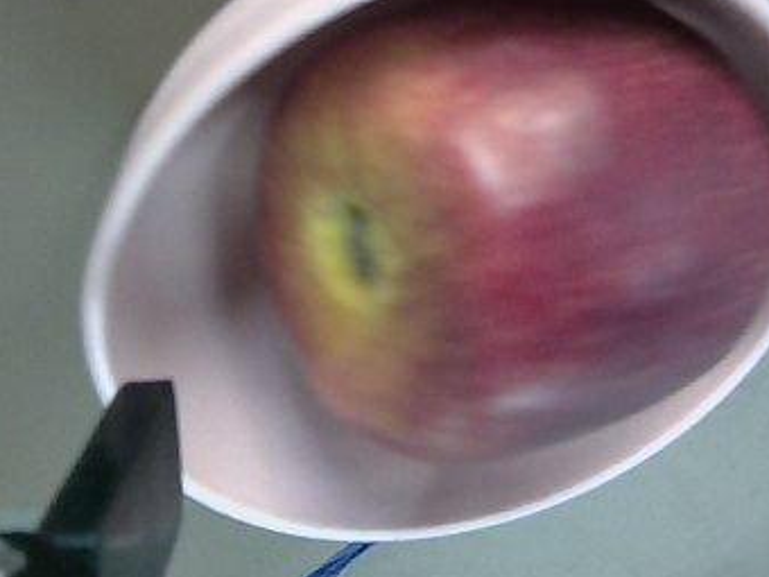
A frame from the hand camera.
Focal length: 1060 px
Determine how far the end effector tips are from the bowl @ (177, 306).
approx. 6.8 cm
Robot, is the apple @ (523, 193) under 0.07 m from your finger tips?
yep
